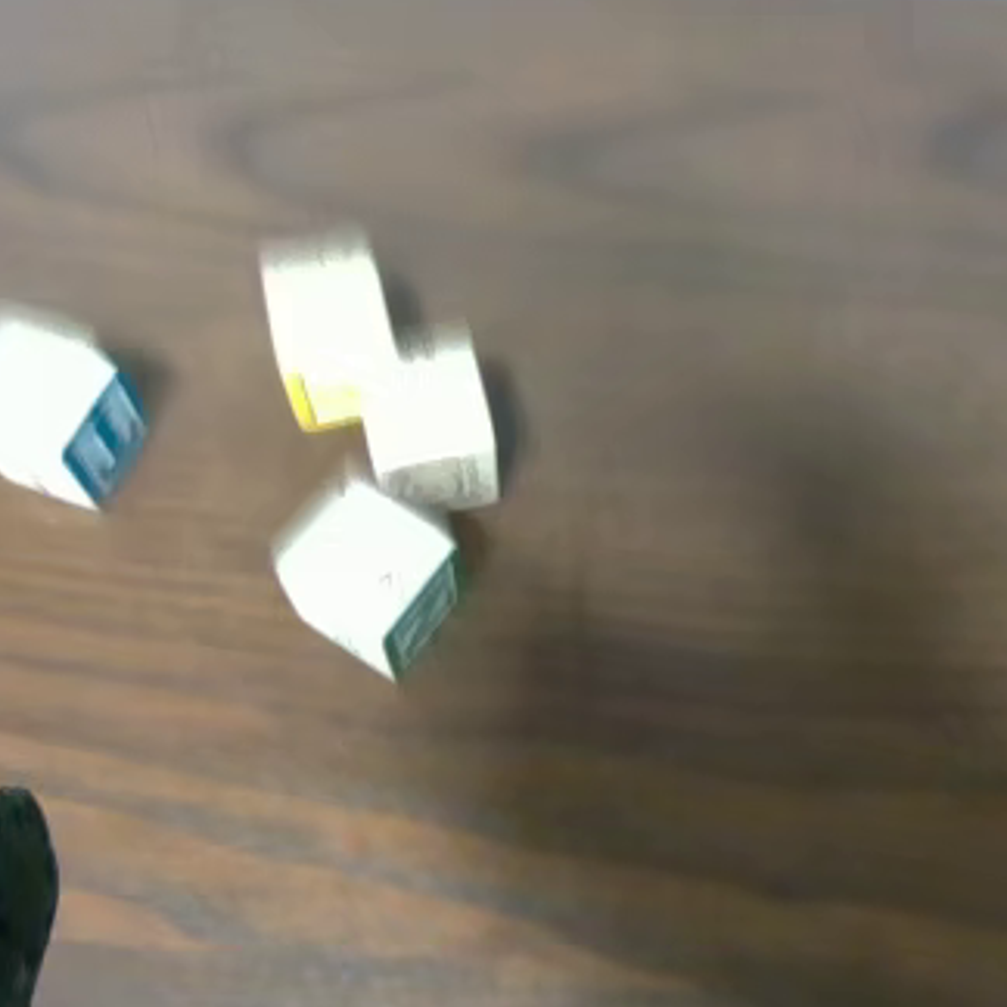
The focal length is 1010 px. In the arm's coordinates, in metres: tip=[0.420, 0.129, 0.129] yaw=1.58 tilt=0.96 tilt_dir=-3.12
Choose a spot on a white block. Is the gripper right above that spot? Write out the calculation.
White block: pixel (48, 411)
Spot straight below the gripper: (538, 1000)
Gap right in the image ≈ -0.122 m
Gap up in the image ≈ 0.127 m
Image right, in the arm's axes = (cos(yaw), sin(yaw)) = (cos(1.58), sin(1.58)) = (-0.009, 1.000)
Image up, in the arm's axes = (-sin(yaw), cos(yaw)) = (-1.000, -0.009)
Move = gap right × image right + gap up × image up = -0.122 × (-0.009, 1.000) + 0.127 × (-1.000, -0.009) = (-0.126, -0.123) m
New position = tip + move = (0.420, 0.129) + (-0.126, -0.123) = (0.294, 0.006) m
Length of the move = √((-0.126)² + (-0.123)²) = 0.176 m
Lined up (within 0.02 m)? 0.176 ≥ 0.02, so no
